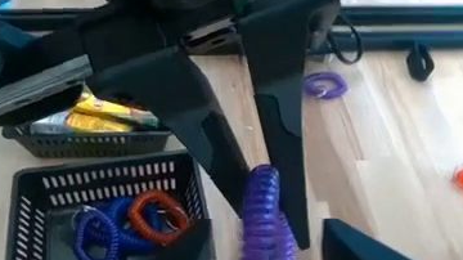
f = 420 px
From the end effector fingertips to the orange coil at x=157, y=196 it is 11 in.
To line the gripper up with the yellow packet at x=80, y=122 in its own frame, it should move 7 in left and 2 in down.
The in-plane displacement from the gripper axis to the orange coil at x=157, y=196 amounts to 3 in left and 4 in down.
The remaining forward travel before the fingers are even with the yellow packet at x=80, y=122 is 12 in.
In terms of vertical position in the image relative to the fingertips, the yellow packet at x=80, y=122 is further up.
